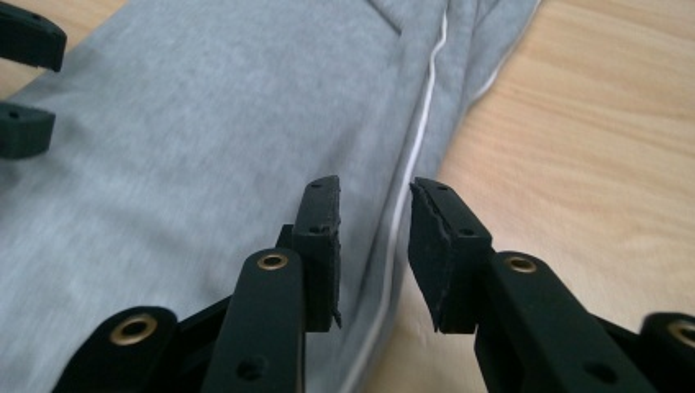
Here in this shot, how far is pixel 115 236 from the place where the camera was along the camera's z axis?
0.122 meters

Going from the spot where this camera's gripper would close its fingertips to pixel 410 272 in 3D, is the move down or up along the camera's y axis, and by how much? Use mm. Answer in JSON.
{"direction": "down", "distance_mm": 19}

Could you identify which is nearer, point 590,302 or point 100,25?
point 590,302

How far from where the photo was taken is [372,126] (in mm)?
154

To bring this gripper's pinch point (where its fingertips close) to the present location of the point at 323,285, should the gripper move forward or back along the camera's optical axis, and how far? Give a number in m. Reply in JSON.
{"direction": "back", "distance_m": 0.036}

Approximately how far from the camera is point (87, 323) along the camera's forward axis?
0.335 ft

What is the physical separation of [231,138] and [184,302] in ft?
0.235

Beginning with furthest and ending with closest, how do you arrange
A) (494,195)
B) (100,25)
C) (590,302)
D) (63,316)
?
1. (100,25)
2. (494,195)
3. (590,302)
4. (63,316)

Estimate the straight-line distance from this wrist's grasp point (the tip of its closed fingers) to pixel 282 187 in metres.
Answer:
0.042

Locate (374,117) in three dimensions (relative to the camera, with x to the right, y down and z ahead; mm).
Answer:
(12, -35, 157)

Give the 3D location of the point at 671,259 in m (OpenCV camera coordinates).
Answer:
(0.121, 0.024, 0.132)

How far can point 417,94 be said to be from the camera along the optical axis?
16.2 cm

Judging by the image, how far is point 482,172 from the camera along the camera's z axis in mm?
153

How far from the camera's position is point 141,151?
150 millimetres

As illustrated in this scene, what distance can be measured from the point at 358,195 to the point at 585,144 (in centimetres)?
10.9

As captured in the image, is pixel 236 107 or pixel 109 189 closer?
pixel 109 189

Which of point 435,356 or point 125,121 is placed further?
point 125,121

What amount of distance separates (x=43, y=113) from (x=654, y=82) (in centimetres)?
26.8

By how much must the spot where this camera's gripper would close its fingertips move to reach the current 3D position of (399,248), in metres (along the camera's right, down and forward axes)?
(0.009, 0.011, 0.008)

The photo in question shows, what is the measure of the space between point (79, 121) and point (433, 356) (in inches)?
7.03

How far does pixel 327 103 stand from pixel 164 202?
79 millimetres

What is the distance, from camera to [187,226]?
12.5 cm

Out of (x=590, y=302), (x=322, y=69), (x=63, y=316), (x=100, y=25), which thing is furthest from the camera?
(x=100, y=25)

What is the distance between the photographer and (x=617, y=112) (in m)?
0.166

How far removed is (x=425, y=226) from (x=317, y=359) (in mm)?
47

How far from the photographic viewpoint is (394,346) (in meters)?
0.121

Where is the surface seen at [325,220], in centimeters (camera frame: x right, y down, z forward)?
(-0.5, 0.5, 7.9)
